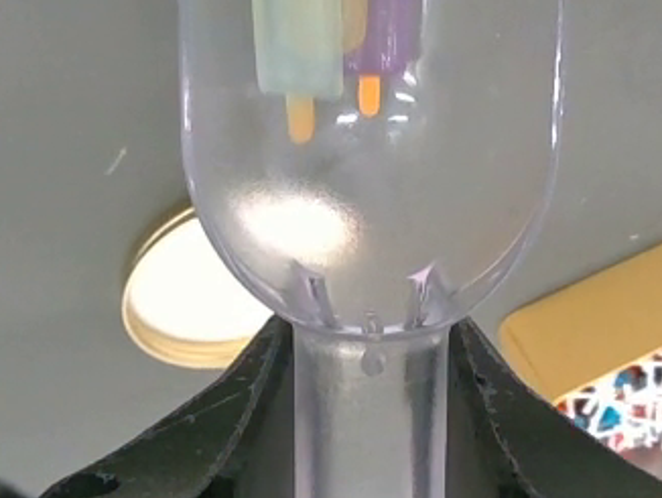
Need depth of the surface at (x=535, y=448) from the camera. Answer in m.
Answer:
0.085
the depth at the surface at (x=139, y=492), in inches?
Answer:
2.9
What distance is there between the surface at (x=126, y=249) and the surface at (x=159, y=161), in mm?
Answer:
37
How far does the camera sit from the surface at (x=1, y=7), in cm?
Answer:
20.0
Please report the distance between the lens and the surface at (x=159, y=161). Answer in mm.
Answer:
249
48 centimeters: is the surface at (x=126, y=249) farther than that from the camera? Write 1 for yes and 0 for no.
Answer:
0
